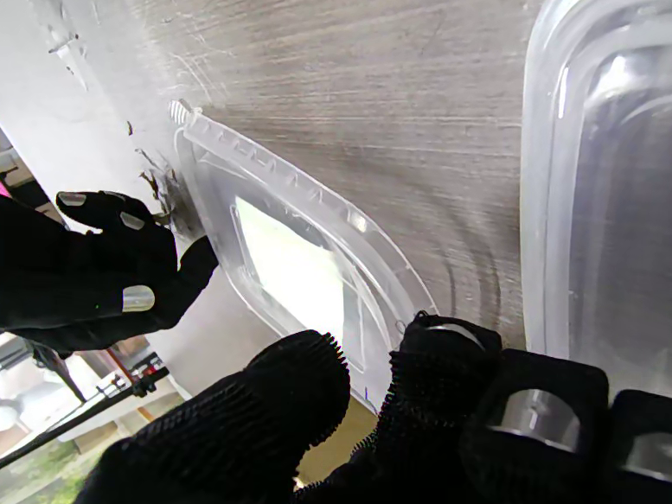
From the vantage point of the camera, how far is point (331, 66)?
0.450 feet

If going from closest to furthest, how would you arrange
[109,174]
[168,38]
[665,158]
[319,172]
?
[665,158] → [319,172] → [168,38] → [109,174]

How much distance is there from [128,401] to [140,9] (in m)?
0.921

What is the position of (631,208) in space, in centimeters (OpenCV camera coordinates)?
(5.9, -0.9, 9.0)

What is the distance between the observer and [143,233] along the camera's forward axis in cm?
28.4

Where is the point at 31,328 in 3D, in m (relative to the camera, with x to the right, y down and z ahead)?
(-0.144, 0.037, 0.236)

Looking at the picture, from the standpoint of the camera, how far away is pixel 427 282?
0.147 metres

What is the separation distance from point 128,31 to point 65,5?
7.2cm

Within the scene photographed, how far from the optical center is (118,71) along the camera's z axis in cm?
26.6

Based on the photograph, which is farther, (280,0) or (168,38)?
(168,38)

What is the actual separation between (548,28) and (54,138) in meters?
0.497

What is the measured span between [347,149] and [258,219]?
0.218ft

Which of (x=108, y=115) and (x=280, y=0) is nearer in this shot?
(x=280, y=0)

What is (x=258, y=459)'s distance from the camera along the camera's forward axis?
68 mm

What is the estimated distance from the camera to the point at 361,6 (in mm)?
119

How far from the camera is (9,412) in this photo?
2.268m

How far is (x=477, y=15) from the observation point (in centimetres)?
9.6

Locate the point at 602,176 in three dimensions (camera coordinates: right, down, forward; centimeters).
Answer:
(5.3, -1.5, 9.1)

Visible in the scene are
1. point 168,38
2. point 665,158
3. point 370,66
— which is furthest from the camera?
point 168,38

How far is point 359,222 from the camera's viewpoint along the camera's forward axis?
0.152 m

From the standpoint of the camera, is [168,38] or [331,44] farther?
[168,38]

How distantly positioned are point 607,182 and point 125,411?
3.428ft

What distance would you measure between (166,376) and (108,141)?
76.0cm
